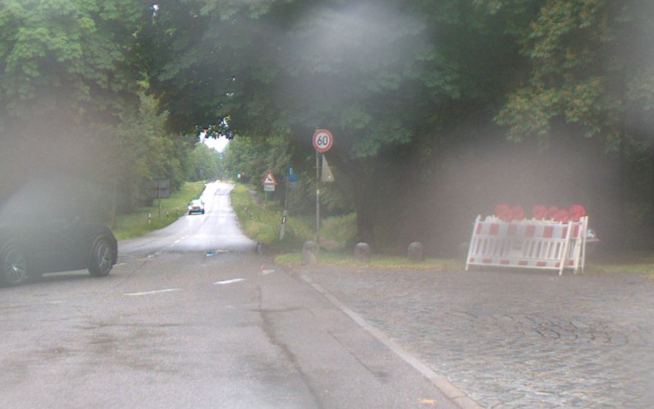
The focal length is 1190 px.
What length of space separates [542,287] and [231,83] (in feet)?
59.2

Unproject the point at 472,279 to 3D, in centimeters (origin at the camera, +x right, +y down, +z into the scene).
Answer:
(267, 131, 2225)

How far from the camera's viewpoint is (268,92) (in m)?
35.4

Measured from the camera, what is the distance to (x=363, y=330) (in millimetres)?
13637

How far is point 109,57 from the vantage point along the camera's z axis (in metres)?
35.9

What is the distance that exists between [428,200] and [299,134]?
1836cm

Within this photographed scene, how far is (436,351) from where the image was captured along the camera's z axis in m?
12.0

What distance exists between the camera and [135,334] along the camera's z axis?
13.2 meters

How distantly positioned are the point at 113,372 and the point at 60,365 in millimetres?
807

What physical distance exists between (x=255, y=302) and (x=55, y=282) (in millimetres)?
6190

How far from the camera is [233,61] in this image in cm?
3617

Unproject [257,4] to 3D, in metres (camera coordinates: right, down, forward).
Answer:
(-1.93, -5.27, 32.96)

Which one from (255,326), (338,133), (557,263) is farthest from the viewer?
(338,133)

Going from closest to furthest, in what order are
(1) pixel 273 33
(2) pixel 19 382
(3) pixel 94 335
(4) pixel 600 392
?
(4) pixel 600 392 → (2) pixel 19 382 → (3) pixel 94 335 → (1) pixel 273 33

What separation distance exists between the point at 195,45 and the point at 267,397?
2873cm

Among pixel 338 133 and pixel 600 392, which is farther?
pixel 338 133

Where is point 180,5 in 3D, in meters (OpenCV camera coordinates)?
(-5.06, -6.53, 40.93)

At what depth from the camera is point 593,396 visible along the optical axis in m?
9.03

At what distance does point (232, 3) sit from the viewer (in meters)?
33.0

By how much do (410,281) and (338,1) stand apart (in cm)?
1428

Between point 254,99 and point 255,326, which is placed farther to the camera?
point 254,99

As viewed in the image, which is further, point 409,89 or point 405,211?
point 405,211

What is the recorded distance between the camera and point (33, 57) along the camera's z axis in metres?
32.9
